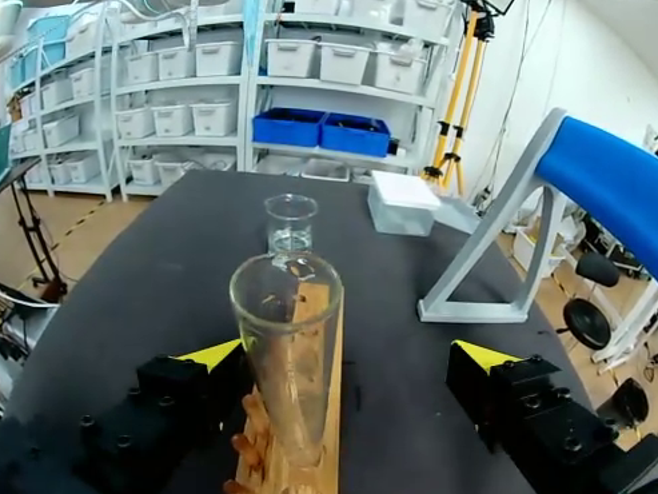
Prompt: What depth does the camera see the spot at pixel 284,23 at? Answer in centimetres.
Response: 141.1 centimetres.

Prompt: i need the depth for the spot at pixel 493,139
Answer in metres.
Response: 2.029 metres.

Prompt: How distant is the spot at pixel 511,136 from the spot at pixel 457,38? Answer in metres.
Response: 1.219 metres.

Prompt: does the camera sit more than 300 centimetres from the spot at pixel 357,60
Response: No.

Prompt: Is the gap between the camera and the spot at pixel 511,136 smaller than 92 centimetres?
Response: No.

